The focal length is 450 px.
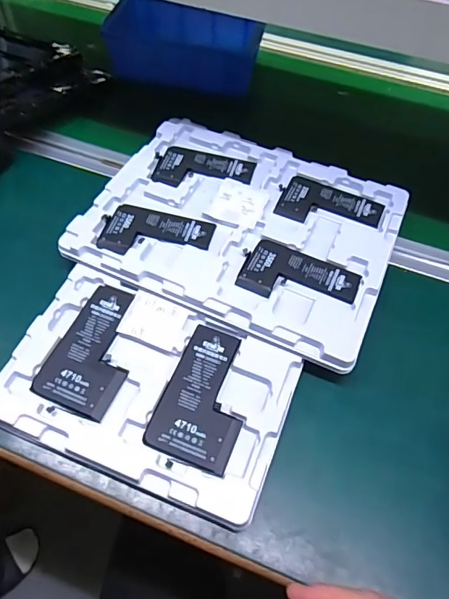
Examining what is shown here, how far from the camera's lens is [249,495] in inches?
12.30

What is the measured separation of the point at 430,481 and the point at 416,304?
0.518 feet

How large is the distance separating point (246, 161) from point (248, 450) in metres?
0.301

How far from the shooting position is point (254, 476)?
0.320 m

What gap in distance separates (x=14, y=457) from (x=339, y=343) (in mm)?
265

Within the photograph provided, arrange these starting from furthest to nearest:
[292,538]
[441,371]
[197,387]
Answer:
[441,371] > [197,387] > [292,538]

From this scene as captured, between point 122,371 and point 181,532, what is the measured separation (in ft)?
0.411

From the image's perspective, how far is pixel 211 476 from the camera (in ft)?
1.044

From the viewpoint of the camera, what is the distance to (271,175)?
1.546 feet

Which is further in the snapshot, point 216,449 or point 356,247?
point 356,247

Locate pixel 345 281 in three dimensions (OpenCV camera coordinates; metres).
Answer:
(0.106, -0.016, 0.398)

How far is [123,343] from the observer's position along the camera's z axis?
37.3cm

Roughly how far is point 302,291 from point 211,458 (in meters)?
0.158

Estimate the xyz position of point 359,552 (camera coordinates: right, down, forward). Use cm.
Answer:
(9.3, 17.4, 31.1)

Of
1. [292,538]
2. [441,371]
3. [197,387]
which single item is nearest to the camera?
[292,538]

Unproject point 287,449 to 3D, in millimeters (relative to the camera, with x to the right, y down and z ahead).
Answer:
(49, 117, 351)

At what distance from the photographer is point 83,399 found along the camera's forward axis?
347 millimetres

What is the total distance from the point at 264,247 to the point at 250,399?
14.2 cm

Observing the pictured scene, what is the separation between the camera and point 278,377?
1.184 ft

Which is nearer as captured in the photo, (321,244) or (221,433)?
(221,433)

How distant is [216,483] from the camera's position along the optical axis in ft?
1.035

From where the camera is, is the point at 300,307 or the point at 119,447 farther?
the point at 300,307

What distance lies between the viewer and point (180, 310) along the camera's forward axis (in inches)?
15.33
